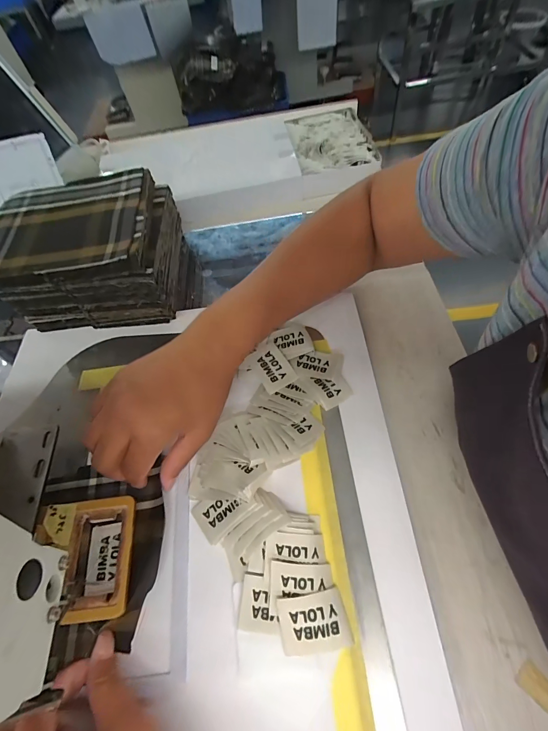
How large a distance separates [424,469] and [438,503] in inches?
1.10

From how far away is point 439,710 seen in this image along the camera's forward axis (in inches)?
8.50

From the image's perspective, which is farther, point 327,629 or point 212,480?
point 212,480

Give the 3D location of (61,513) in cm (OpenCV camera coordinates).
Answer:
(-17.2, 12.0, 27.2)

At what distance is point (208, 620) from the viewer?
0.801 feet

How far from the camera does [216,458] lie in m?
0.285

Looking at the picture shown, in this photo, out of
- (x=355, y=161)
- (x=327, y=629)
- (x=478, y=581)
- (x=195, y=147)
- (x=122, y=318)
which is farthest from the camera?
(x=195, y=147)

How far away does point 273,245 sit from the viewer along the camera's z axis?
43.8cm

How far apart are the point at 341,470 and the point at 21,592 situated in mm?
220

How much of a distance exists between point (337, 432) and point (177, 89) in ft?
7.985

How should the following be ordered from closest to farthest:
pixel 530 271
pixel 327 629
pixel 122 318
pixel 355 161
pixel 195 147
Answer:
pixel 530 271, pixel 327 629, pixel 122 318, pixel 355 161, pixel 195 147

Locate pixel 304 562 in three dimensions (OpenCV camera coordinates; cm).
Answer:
(2.2, 14.4, 24.5)

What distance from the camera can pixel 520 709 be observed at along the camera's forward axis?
0.218 meters

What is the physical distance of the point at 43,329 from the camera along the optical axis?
40.1cm

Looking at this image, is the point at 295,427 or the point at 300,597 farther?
the point at 295,427

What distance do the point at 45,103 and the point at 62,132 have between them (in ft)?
0.121

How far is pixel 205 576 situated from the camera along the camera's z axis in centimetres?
25.7

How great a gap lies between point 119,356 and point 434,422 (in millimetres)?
334

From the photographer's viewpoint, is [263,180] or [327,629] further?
[263,180]

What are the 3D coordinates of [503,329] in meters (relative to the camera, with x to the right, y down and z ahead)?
(0.157, -0.024, 0.230)

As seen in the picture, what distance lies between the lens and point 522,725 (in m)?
0.214

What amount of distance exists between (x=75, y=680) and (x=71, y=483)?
14.4 cm

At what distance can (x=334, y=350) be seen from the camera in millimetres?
344
